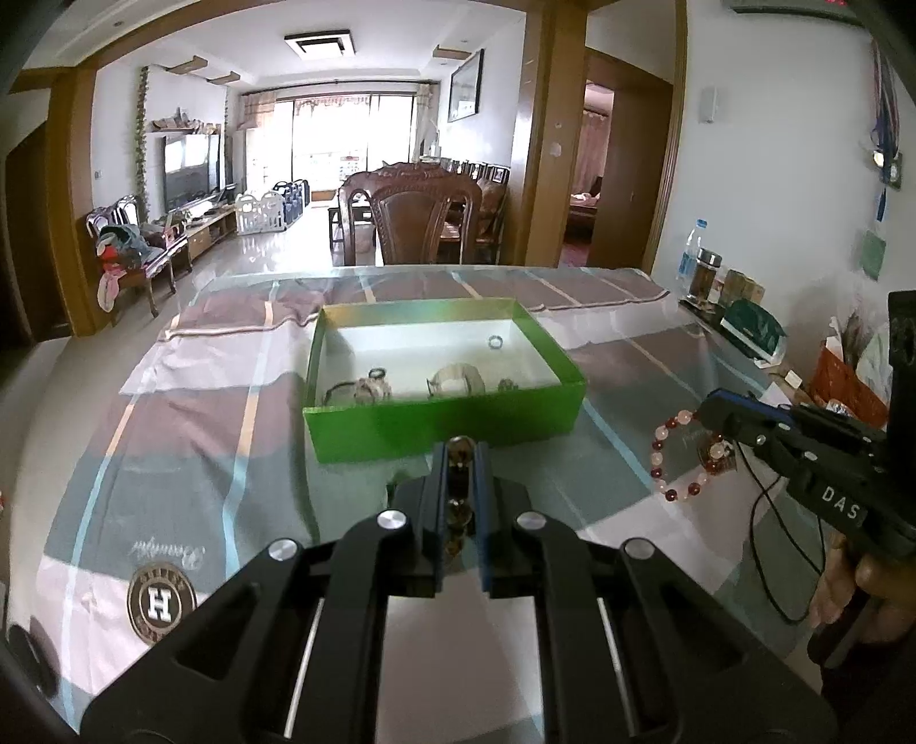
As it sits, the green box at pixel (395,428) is 67 millimetres tall.
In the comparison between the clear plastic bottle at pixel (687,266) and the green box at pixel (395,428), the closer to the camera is the green box.
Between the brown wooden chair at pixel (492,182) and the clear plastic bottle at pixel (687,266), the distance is 2113 millimetres.
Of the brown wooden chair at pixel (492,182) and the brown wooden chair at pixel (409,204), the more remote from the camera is the brown wooden chair at pixel (492,182).
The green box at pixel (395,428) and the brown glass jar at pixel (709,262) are 941 millimetres apart.
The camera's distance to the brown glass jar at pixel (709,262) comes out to 765 millimetres.
